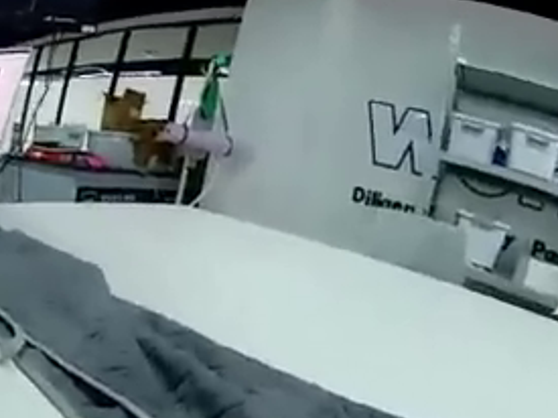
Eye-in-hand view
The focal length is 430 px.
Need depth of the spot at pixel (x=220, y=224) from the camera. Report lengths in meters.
The spot at pixel (x=220, y=224) sits about 1.276 meters away.
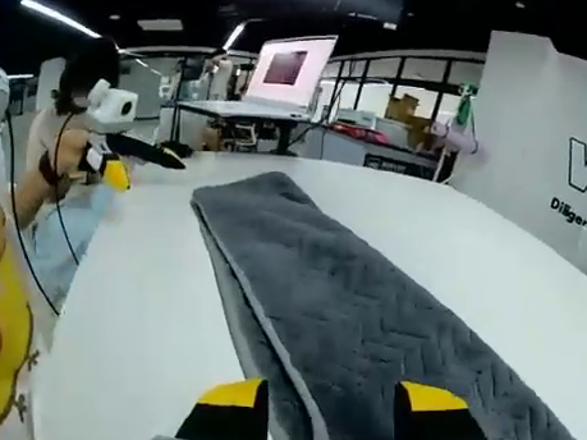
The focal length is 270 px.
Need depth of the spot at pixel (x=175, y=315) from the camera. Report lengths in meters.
The spot at pixel (x=175, y=315) sits about 0.210 meters away.
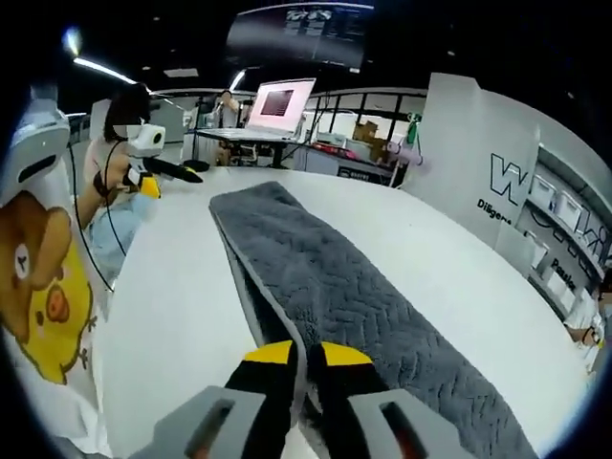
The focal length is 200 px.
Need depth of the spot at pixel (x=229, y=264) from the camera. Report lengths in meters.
The spot at pixel (x=229, y=264) sits about 0.235 meters away.
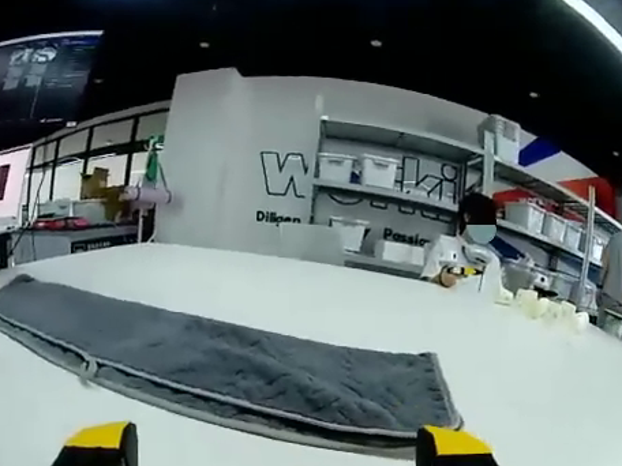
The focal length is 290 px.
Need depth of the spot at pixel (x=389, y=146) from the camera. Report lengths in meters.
The spot at pixel (x=389, y=146) sits about 2.764 meters away.
